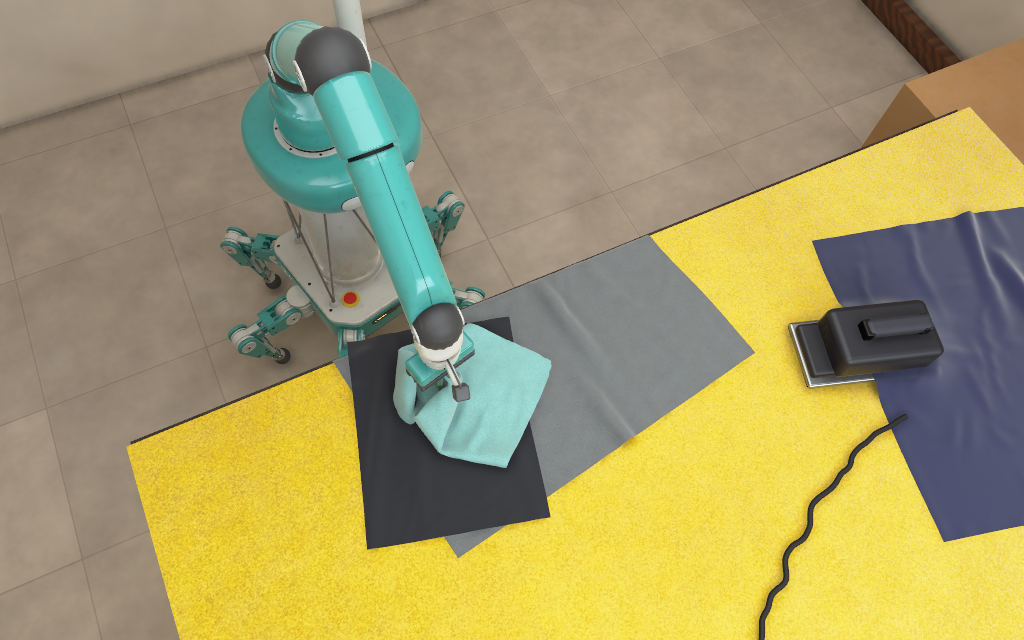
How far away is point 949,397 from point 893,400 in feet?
0.369

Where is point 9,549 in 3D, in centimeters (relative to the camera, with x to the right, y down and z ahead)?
(-128.6, 58.7, 201.5)

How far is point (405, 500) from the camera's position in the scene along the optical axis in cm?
137.4

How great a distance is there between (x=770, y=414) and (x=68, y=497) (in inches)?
70.35

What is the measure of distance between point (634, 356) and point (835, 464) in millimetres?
412

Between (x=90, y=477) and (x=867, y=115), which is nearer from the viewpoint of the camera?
(x=90, y=477)

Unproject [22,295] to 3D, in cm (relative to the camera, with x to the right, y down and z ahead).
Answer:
(-145.3, -7.3, 233.6)

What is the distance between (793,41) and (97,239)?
98.96 inches

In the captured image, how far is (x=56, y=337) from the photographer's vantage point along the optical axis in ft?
7.484

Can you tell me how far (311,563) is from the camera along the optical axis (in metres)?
1.322

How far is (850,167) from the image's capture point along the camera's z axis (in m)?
1.746

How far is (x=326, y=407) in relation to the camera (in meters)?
1.445

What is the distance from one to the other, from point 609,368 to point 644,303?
0.163m

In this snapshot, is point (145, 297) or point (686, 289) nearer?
point (686, 289)

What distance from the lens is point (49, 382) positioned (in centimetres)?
221.9

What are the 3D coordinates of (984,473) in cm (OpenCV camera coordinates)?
(86.5, 28.1, 144.2)

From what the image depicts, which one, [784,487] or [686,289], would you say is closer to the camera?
[784,487]

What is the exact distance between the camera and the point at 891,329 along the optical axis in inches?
56.69

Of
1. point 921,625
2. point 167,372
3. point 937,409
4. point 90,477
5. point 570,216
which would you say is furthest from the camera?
point 570,216

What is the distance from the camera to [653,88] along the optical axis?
9.202 ft

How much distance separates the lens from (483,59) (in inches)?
111.49

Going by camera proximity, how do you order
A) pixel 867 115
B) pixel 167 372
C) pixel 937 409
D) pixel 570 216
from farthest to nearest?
1. pixel 867 115
2. pixel 570 216
3. pixel 167 372
4. pixel 937 409

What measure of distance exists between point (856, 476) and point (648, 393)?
0.400 meters
